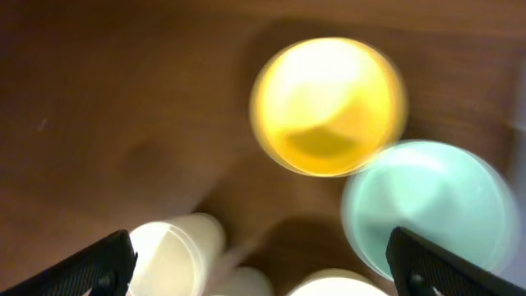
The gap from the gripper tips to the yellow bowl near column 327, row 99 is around 211 mm.
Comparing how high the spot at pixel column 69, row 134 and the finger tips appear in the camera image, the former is higher.
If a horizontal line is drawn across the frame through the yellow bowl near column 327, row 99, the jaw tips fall below it.
